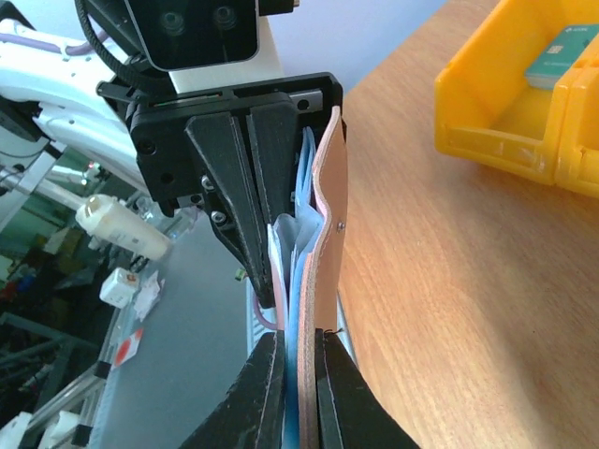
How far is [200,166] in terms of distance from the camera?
150 millimetres

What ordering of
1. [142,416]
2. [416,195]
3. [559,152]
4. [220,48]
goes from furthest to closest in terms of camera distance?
[142,416]
[416,195]
[559,152]
[220,48]

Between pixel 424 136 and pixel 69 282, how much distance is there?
5107mm

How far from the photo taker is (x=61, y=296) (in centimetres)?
433.2

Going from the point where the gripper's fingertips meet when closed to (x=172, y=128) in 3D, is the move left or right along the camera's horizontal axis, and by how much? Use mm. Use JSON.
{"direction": "left", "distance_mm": 53}

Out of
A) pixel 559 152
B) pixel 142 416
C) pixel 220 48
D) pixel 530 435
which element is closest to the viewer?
pixel 220 48

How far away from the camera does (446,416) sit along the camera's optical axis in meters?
0.246

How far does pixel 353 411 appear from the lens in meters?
0.057

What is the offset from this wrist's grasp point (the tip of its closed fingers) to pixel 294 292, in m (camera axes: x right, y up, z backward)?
(-0.001, 0.015, -0.001)

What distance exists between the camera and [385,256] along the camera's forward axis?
363mm

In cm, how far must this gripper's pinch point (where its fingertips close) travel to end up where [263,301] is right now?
3.1

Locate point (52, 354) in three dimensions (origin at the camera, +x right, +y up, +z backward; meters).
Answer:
(-2.171, -1.186, -3.238)

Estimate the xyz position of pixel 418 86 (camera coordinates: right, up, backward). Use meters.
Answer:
(0.160, 0.177, -0.480)

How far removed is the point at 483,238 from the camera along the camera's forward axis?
11.71 inches

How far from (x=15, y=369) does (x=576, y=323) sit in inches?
159.11

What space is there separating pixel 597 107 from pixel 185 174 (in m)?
0.244

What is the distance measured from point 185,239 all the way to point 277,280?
69.5 centimetres

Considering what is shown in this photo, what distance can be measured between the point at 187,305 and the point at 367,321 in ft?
1.198

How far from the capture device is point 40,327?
3.162 m

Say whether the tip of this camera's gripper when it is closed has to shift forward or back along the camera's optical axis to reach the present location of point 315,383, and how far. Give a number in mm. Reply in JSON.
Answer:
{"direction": "back", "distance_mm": 22}

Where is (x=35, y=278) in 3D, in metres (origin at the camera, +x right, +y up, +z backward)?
(-3.135, -0.677, -4.360)

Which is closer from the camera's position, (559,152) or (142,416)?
(559,152)

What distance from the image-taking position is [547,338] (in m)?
0.229

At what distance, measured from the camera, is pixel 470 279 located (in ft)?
0.943

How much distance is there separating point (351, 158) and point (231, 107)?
36.3 centimetres

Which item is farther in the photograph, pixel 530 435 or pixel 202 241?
pixel 202 241

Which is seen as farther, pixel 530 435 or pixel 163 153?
pixel 530 435
